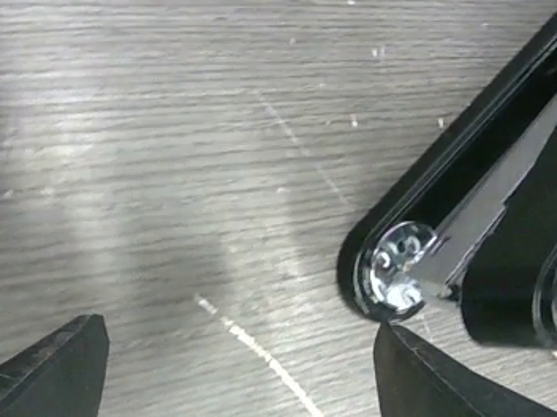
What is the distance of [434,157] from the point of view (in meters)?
0.207

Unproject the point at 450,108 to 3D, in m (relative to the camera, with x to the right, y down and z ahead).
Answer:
(0.058, -0.034, 0.216)

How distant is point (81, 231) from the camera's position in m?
0.163

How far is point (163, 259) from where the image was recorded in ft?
0.571

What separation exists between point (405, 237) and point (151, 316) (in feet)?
0.273

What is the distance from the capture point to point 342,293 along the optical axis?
20.2cm

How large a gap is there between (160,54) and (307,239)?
7.0cm

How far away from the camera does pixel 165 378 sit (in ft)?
0.581

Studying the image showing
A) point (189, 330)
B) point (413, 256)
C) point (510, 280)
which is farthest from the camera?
point (413, 256)

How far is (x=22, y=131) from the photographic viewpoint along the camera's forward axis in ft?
0.507

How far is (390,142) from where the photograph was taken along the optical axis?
20.6 centimetres

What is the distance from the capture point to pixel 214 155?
7.03 inches

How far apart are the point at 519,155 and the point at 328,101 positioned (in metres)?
0.069

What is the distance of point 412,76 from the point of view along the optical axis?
0.680 ft

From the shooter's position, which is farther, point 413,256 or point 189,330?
point 413,256

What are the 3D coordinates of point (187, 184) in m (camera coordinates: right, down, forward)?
(-0.026, -0.007, 0.175)

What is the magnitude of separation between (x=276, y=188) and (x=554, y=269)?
8.0 cm

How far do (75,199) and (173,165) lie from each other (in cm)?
2.8

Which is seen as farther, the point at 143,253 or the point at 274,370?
the point at 274,370

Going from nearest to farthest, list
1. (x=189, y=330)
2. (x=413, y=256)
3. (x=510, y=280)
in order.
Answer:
(x=510, y=280) < (x=189, y=330) < (x=413, y=256)

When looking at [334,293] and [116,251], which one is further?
[334,293]

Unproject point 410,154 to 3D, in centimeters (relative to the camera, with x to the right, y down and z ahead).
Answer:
(4.4, -1.8, 21.0)
